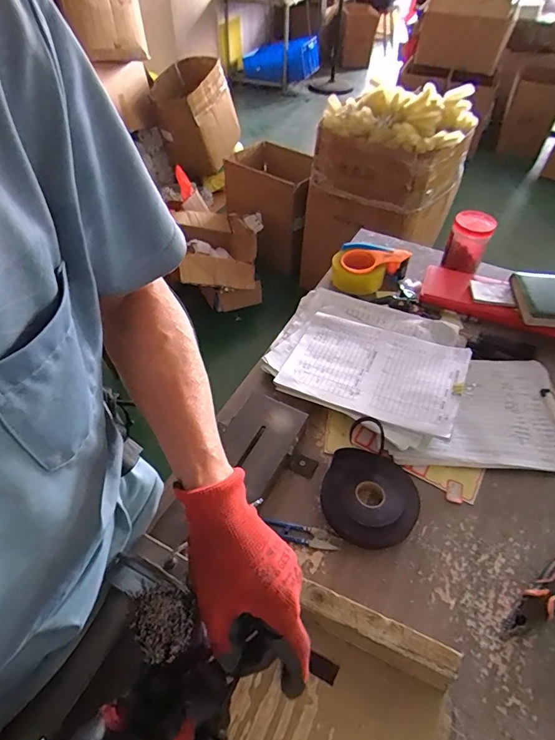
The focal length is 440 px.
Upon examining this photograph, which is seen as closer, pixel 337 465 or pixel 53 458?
pixel 53 458

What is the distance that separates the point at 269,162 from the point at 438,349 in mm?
1784

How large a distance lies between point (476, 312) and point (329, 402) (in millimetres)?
406

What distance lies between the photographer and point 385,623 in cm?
48.3

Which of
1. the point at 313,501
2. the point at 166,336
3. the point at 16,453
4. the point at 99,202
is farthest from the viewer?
the point at 313,501

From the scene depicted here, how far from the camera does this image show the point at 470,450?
2.278ft

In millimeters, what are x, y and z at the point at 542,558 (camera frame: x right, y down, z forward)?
(350, 249, 586)

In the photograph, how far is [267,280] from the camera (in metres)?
2.019

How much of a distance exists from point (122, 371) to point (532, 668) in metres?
0.563

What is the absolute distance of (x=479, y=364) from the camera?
32.02 inches

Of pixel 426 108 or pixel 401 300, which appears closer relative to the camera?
pixel 401 300

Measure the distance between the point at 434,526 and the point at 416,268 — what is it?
2.066 feet

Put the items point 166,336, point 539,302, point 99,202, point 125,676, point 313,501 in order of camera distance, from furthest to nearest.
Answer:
point 539,302, point 313,501, point 125,676, point 166,336, point 99,202

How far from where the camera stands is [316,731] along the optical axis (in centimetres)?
46.3

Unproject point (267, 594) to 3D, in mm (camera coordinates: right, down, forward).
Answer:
(-7, 157, 309)

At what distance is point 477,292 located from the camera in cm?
92.2

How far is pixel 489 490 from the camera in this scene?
67.4 cm

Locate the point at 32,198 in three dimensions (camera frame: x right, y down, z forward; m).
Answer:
(-0.127, -0.088, 0.228)

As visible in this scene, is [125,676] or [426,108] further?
[426,108]

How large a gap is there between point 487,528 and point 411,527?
0.111 metres

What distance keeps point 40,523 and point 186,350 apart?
17.1 centimetres

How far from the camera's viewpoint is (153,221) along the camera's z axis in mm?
329

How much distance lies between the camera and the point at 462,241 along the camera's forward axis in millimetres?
1007
